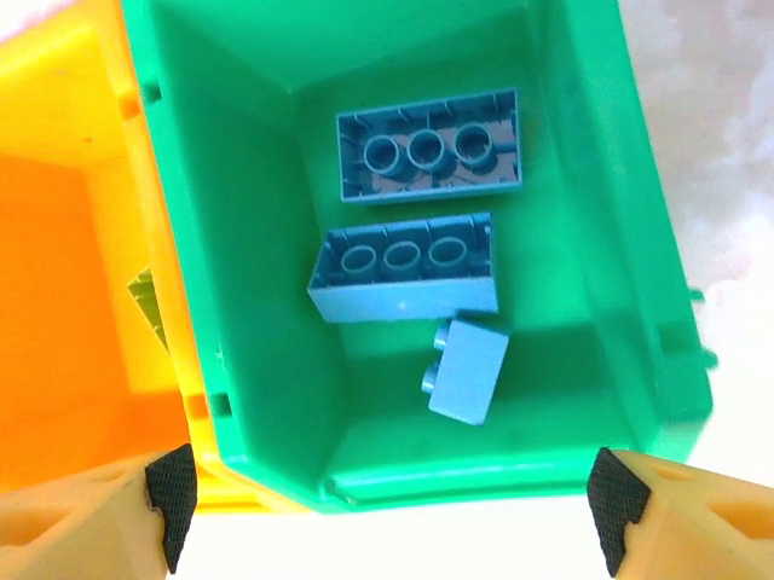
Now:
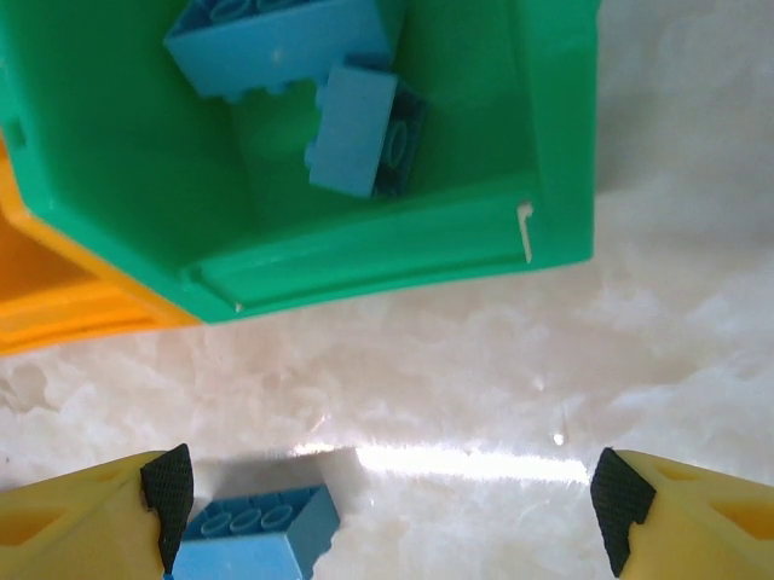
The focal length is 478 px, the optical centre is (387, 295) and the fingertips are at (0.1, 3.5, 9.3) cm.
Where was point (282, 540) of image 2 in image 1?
out of view
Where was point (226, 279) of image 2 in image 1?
[353, 489]
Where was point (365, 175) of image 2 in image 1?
[480, 409]
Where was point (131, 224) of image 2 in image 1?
[289, 455]
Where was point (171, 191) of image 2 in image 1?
[309, 413]
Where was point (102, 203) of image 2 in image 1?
[274, 445]
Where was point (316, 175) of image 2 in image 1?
[435, 404]
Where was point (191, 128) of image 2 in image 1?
[318, 349]
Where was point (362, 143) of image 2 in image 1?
[477, 383]
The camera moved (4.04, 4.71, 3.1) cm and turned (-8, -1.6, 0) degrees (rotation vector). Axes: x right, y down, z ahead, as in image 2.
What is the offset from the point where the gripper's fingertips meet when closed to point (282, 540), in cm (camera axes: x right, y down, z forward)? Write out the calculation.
Match in image 1: out of view, so can't triangulate
Depth: about 16.9 cm
Right of the camera = (x - centre x) * depth / focal length = (282 - 387) * 16.9 / 478 = -3.7 cm
Down from the camera = (y - centre y) * depth / focal length = (540 - 295) * 16.9 / 478 = 8.7 cm
From the fingertips = (right, down, depth) - fingertips = (-3.7, 8.7, 16.9) - (0.1, 3.5, 9.3) = (-3.8, 5.2, 7.6) cm
Is that point where the fingertips would close? no
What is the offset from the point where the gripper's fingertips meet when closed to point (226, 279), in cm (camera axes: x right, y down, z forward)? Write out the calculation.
Match in image 1: (353, 489)
Lens distortion: small
Without the rotation = (353, 489) rotated by (8, 1.6, 0) degrees = (368, 415)
Disparity in x = 368 - 226 = 142 px
Pixels from centre = 368 - 387 = -19 px
Depth = (focal length * move right - pixels from centre * move ahead) / disparity = (478 * 4.04 - (-19) * 3.1) / 142 = (1931.12 - (-58.9)) / 142 = 1990.02 / 142 = 14.0 cm
Right of the camera = (x - centre x) * depth / focal length = (226 - 387) * 14.0 / 478 = -4.7 cm
Down from the camera = (y - centre y) * depth / focal length = (279 - 295) * 14.0 / 478 = -0.5 cm
From the fingertips = (right, down, depth) - fingertips = (-4.7, -0.5, 14.0) - (0.1, 3.5, 9.3) = (-4.8, -4.0, 4.7) cm
Is that point where the fingertips would close? no
